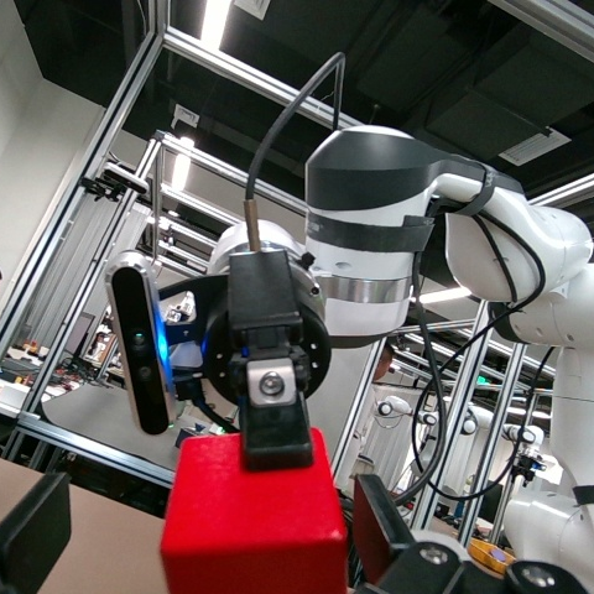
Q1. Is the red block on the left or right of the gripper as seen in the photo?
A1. Right.

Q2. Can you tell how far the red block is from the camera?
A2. 14.1 centimetres.

